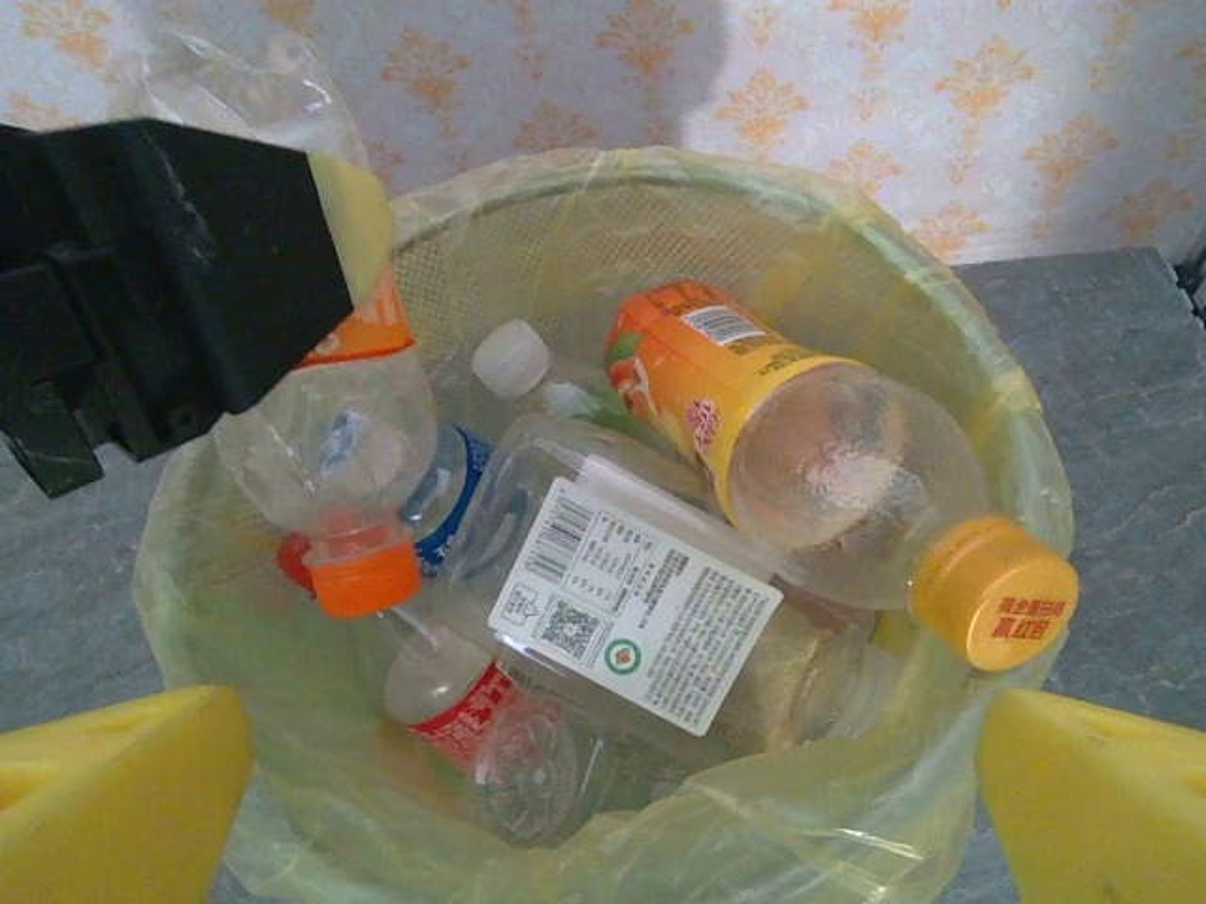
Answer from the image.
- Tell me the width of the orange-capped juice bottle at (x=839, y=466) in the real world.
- Probably around 6.1 cm.
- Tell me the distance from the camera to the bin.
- That's 30.3 cm.
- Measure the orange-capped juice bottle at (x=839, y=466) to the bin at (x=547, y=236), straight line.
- Just about 16.6 cm.
